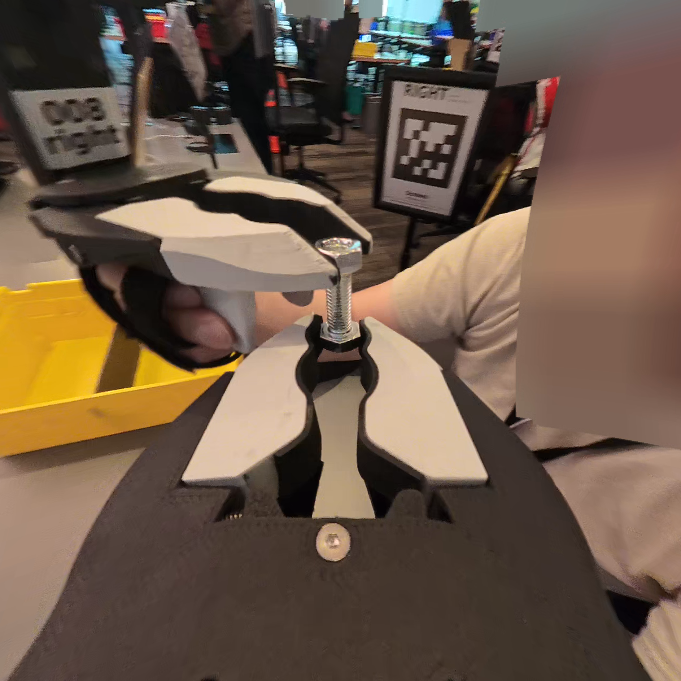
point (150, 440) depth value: 375 millimetres
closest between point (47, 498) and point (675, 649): point (675, 649)
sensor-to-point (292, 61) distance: 3069 millimetres
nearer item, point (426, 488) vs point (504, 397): point (426, 488)
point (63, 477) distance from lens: 340 millimetres
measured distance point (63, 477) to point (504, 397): 526 millimetres
